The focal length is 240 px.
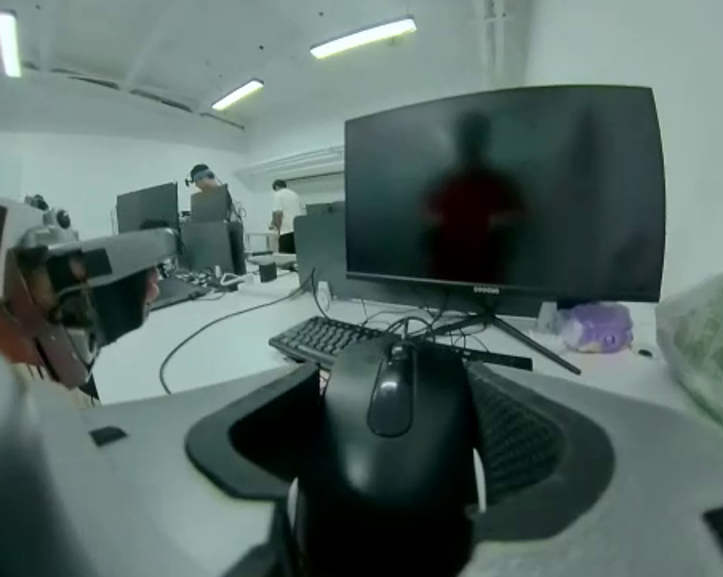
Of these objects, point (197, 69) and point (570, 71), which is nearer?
point (570, 71)

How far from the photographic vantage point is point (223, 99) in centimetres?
288.7

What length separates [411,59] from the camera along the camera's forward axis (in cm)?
240.2

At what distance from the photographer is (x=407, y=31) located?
4.984 feet

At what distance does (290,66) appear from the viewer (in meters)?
2.780

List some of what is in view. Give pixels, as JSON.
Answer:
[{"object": "computer mouse", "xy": [391, 485]}]

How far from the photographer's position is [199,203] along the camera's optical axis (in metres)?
1.386

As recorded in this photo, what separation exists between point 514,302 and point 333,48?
309.4 centimetres

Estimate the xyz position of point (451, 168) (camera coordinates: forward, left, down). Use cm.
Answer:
(37.5, -16.1, -21.3)

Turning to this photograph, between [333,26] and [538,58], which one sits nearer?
[538,58]

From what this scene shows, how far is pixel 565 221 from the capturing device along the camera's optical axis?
295 millimetres

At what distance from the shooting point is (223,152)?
14.417 ft

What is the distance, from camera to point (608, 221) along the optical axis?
25.4 cm

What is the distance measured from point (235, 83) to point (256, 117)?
4.171 feet

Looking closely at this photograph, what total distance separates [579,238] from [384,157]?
39.5cm

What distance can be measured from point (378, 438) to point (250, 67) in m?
4.767

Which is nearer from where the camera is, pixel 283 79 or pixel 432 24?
pixel 432 24

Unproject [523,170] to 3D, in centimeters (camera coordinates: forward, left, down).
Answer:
(30.9, -26.7, -18.9)
